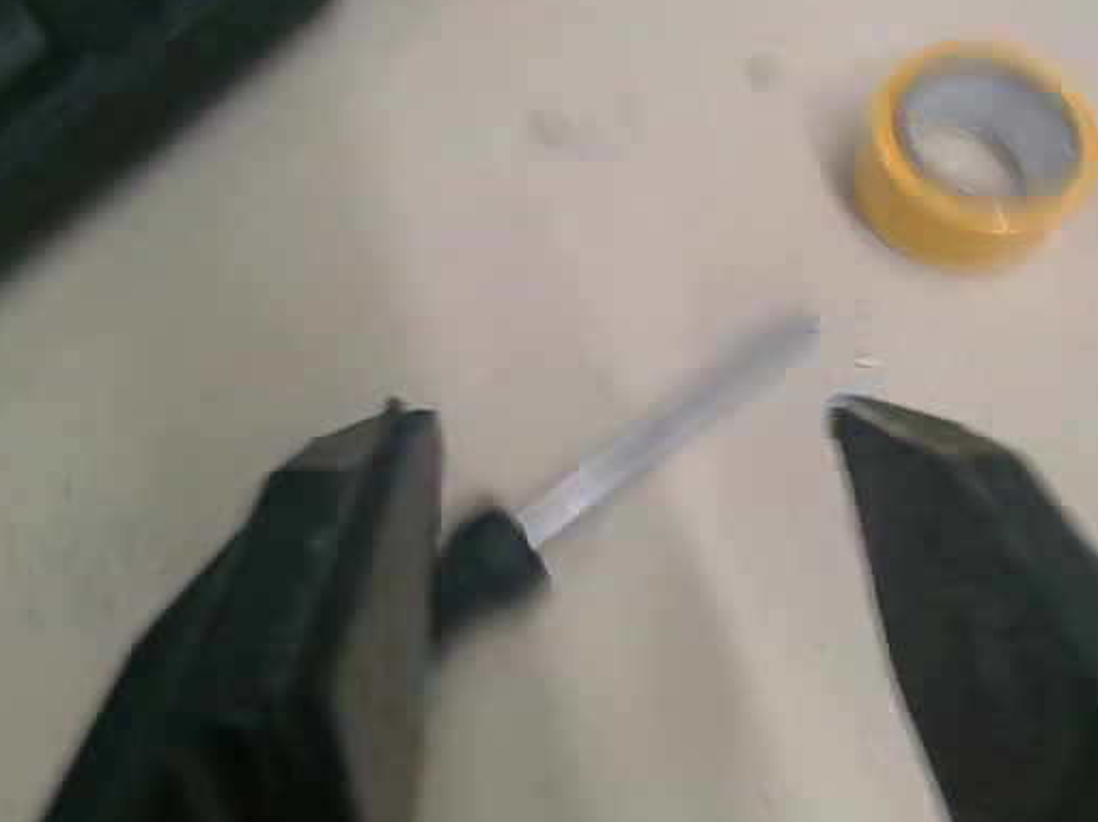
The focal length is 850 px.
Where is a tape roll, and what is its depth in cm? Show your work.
Position in the image: (982, 95)
Endpoints: (888, 239), (1054, 73)
Span in the image = √((1054 − 888)² + (239 − 73)²) = 235 px
True span ≈ 4.7 cm
Distance = focal length × true span / span in the image = 850 × 4.7 / 235 = 17.0 cm
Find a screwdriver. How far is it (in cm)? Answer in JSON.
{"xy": [489, 569], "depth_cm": 14.1}
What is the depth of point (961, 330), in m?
0.165
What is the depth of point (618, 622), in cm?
14.6
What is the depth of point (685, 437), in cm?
15.8
